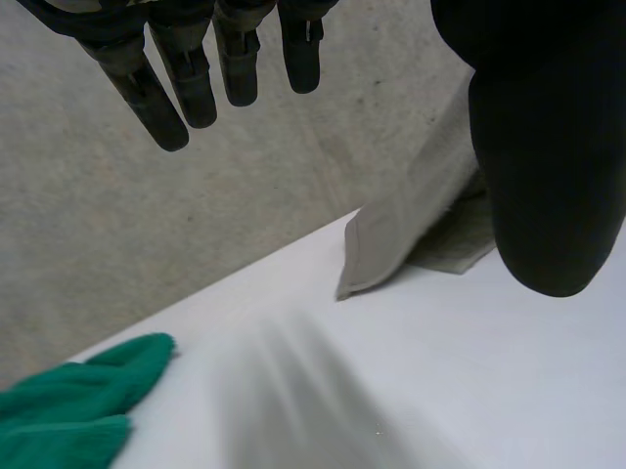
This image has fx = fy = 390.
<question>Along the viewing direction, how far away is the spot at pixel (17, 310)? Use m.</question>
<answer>roughly 0.495 metres</answer>
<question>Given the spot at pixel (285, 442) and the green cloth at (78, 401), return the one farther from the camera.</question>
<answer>the green cloth at (78, 401)</answer>
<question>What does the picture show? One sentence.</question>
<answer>A black robotic hand is above a white table with a green cloth and a grey cloth on it, with a concrete-like floor beyond.</answer>
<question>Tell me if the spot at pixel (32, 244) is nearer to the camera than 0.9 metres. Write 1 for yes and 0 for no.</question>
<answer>1</answer>
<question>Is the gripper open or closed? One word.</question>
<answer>Open</answer>
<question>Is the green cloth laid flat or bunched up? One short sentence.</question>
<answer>The green cloth is bunched up.</answer>
